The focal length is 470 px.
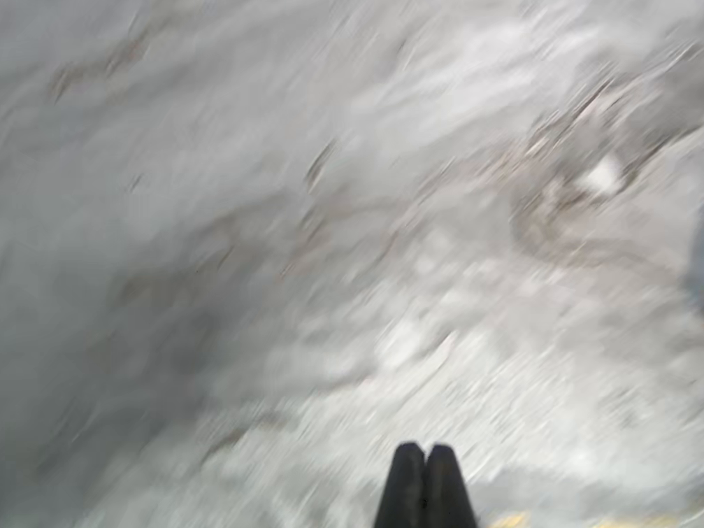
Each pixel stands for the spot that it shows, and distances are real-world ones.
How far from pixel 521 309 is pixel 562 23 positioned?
155mm

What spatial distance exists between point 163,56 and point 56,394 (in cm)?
16.2

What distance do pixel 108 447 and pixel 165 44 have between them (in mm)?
188

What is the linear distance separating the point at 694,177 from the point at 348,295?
0.609 ft

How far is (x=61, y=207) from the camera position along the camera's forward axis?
254 millimetres

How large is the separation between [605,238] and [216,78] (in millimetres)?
217

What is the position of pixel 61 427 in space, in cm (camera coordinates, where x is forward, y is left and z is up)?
(23.3, 12.0, -6.3)

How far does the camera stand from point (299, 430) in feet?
0.717

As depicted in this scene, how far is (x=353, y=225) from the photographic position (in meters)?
0.233

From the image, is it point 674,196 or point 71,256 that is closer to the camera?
point 674,196

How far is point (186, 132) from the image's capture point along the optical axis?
0.254 m

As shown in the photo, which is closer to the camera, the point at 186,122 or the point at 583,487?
the point at 583,487

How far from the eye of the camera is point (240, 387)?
0.740ft

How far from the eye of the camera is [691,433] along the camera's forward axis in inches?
7.64

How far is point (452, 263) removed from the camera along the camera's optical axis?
223 mm

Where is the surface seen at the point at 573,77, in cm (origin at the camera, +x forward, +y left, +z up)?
(23.2, -12.2, 9.6)

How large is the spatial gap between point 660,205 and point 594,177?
0.035m

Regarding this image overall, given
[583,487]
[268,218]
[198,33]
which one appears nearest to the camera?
[583,487]

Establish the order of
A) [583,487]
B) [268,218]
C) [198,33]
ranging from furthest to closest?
[198,33]
[268,218]
[583,487]

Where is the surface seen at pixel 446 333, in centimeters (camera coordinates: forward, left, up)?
(21.7, -4.5, -2.9)

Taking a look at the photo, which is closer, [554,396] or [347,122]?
[554,396]

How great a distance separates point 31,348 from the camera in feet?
0.792

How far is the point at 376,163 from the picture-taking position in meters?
0.237
